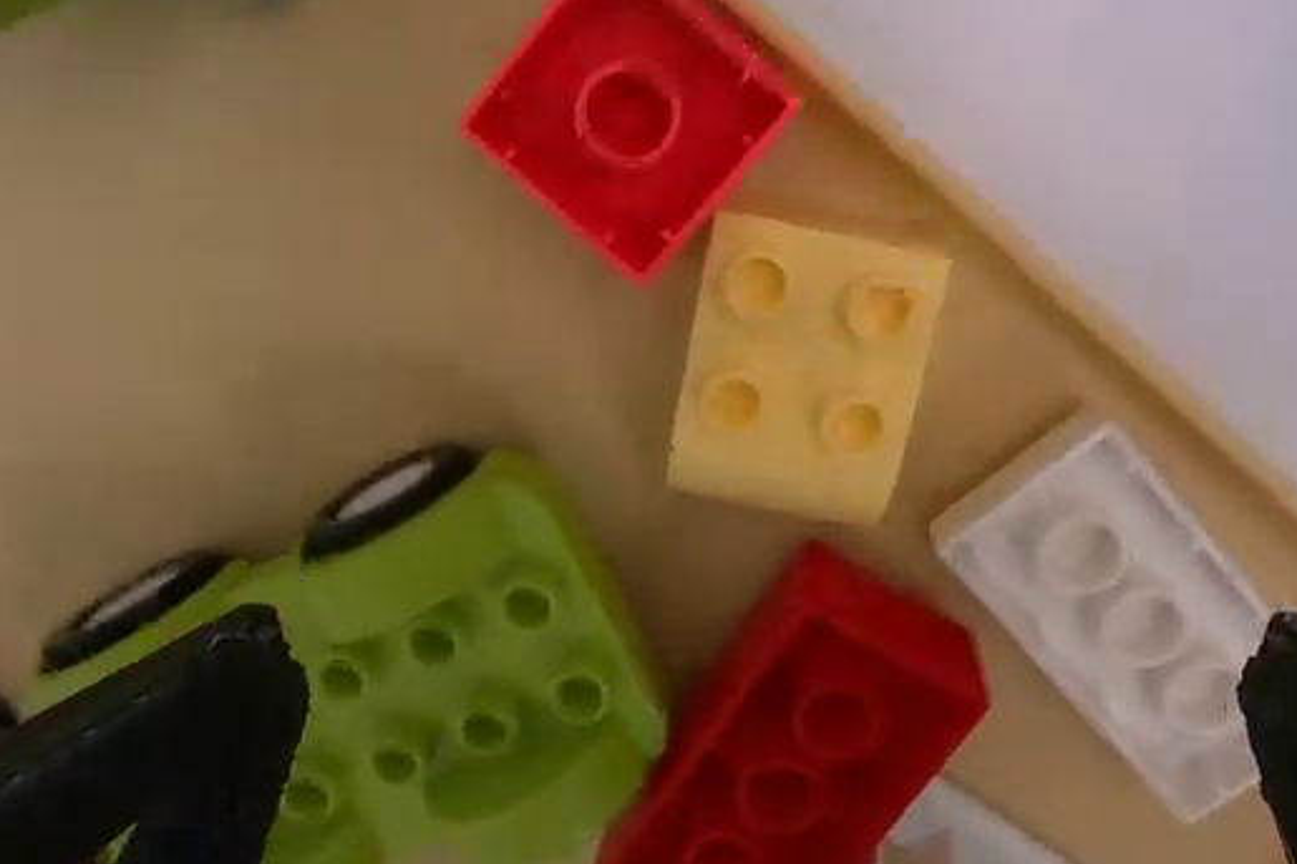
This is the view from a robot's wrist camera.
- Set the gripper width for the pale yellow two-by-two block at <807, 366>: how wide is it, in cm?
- 3.2 cm.
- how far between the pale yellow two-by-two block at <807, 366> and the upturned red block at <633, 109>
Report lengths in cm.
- 4.1 cm.
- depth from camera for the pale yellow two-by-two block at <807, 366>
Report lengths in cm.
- 13.2 cm.
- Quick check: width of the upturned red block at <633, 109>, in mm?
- 31 mm.
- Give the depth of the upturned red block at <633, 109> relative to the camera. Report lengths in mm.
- 125 mm.
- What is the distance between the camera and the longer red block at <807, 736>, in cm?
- 14.5 cm.
